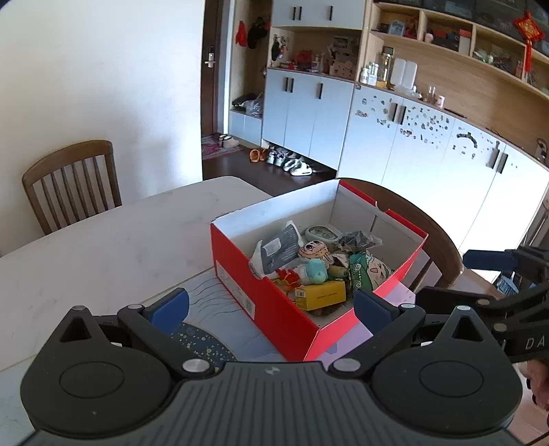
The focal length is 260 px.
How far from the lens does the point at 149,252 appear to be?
16.94 inches

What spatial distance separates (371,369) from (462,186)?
1890 millimetres

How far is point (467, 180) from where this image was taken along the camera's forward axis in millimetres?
1358

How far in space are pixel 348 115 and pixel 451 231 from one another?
120.8 cm

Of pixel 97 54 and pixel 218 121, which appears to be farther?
pixel 218 121

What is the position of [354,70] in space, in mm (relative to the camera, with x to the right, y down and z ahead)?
(679, -1318, 1762)

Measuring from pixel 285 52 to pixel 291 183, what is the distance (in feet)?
4.69

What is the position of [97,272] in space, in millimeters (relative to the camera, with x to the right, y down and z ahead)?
(-308, 78, 371)

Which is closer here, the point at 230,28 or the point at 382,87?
the point at 382,87

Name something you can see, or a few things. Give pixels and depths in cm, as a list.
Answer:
- red shoebox (261, 302): 29.8 cm
- cartoon-face toy (312, 250): 40.7 cm
- grey pouch (280, 247): 39.0 cm
- yellow box (321, 295): 34.0 cm
- green packet (364, 271): 36.3 cm
- teal plush (316, 271): 35.8 cm

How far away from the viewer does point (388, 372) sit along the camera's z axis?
0.05m

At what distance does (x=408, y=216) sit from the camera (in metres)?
0.60

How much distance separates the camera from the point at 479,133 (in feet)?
3.84

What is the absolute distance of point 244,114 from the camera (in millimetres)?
2729

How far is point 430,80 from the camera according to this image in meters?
1.48

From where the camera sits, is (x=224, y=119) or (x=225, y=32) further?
(x=224, y=119)

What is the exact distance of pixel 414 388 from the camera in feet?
0.15

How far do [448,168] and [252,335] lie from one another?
1.76m
